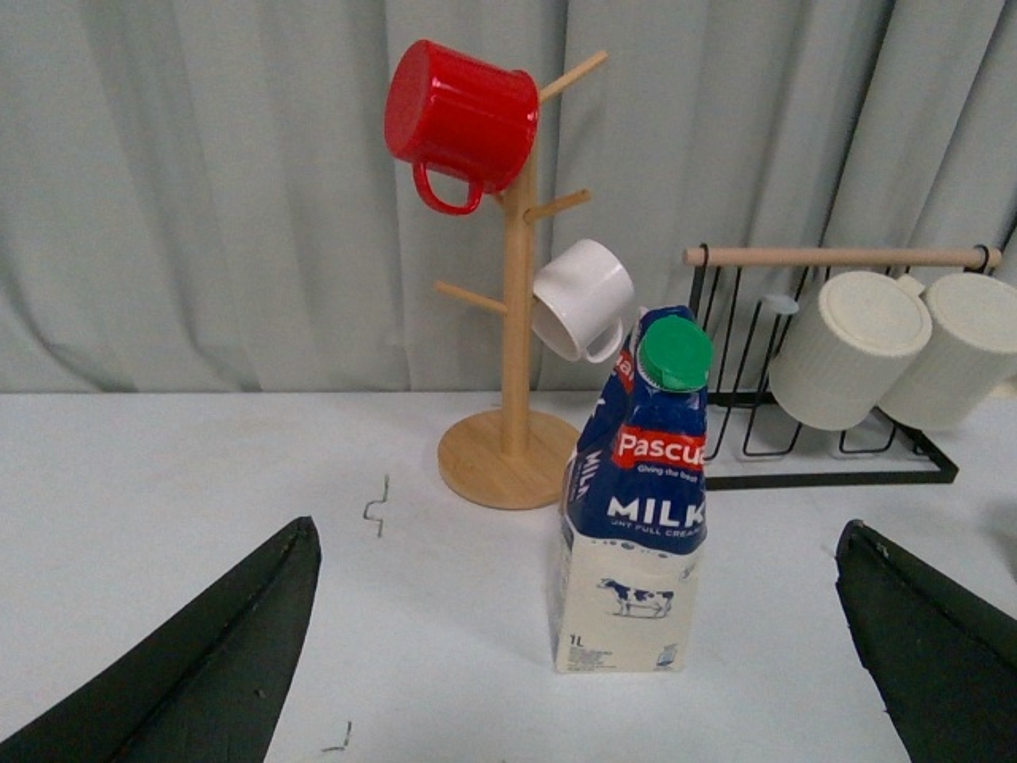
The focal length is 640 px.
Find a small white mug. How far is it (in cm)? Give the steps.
Position in the image: (863, 329)
Endpoints: (789, 414), (907, 276)
Size in the image = √((907 - 789)² + (414 - 276)²) = 182 px
True size ≈ 12.5 cm
Distance from the camera = focal length · true size / size in the image = 640 · 12.5 / 182 = 44.0 cm
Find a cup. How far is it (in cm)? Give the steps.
Position in the image: (461, 115)
Endpoints: (387, 110), (526, 156)
Size in the image = √((526 - 387)² + (156 - 110)²) = 146 px
True size ≈ 8.6 cm
Distance from the camera = focal length · true size / size in the image = 640 · 8.6 / 146 = 37.7 cm
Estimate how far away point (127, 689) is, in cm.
6.5
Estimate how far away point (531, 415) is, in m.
0.561
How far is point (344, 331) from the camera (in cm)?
56.7
